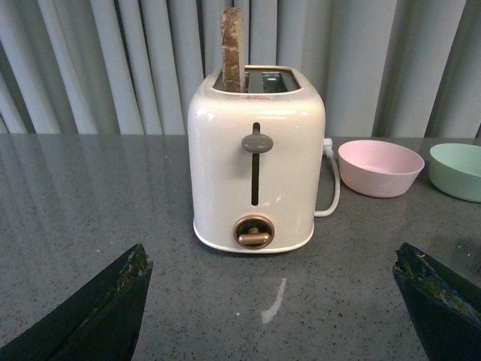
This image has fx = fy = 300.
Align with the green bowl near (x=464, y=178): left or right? Right.
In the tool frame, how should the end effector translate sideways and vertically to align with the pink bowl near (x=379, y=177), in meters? 0.175 meters right, 0.119 meters down.
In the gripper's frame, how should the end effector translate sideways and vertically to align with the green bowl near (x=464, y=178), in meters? 0.293 meters right, 0.123 meters down.
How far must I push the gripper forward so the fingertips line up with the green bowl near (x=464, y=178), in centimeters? 27.2 centimeters.
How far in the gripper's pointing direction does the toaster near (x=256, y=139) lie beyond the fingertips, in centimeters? 14.1 centimeters.
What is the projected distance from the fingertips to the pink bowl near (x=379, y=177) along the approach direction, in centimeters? 26.8 centimeters.
